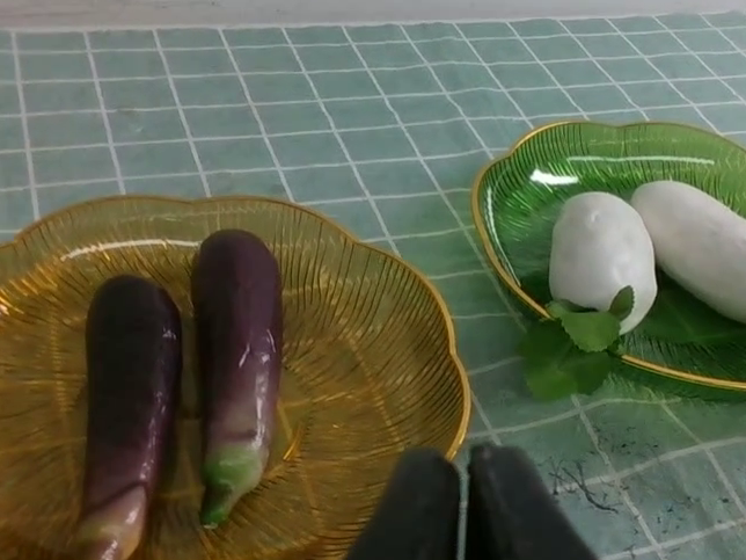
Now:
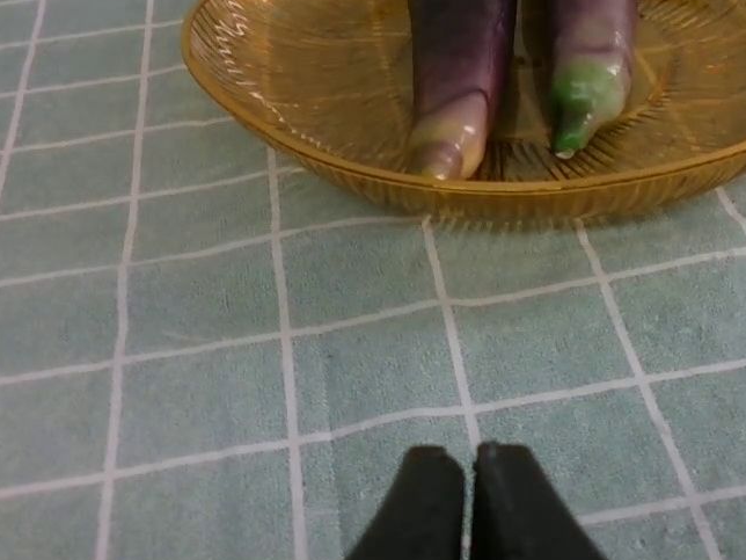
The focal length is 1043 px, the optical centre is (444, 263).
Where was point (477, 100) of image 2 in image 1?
[138, 493]
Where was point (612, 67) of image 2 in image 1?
[254, 446]
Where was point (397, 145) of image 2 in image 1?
[69, 509]
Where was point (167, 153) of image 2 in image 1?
out of view
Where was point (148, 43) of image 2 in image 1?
out of view
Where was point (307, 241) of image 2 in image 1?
out of view
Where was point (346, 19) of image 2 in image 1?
[30, 360]
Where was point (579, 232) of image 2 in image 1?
out of view
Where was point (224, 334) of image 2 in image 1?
out of view
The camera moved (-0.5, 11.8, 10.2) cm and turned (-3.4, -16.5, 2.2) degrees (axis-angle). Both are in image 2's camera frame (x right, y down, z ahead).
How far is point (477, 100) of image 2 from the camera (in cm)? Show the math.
Same point in image 1: (138, 493)
Lens distortion: small
Without the rotation = (138, 493) rotated by (3.4, 16.5, -2.2) degrees = (456, 426)
Parallax in y = 426 - 100 = 326 px
Pixels from centre = 426 - 263 = 163 px
Depth = (focal length × move down - pixels from centre × move ahead) / parallax = (1043 × 11.8 - 163 × 10.2) / 326 = (12307.4 - 1662.6) / 326 = 10644.8 / 326 = 32.7 cm
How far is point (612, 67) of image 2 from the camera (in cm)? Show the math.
Same point in image 1: (254, 446)
Lens distortion: small
Without the rotation = (254, 446) rotated by (3.4, 16.5, -2.2) degrees = (563, 382)
Parallax in y = 382 - 67 = 315 px
Pixels from centre = 382 - 263 = 119 px
Depth = (focal length × move down - pixels from centre × move ahead) / parallax = (1043 × 11.8 - 119 × 10.2) / 315 = (12307.4 - 1213.8) / 315 = 11093.6 / 315 = 35.2 cm
